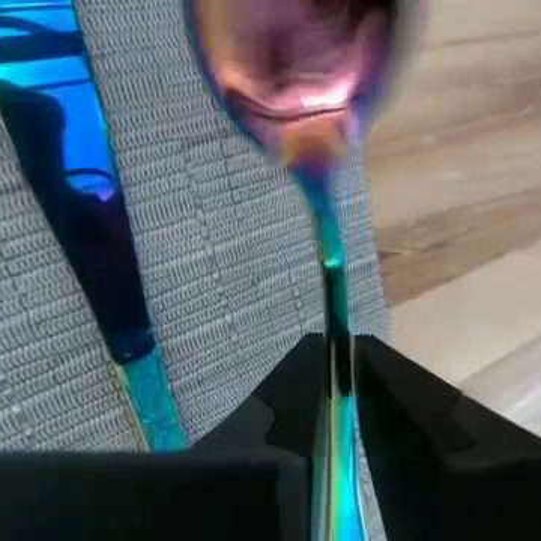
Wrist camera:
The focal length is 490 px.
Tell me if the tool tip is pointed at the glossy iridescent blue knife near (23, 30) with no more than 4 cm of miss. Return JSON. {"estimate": false}
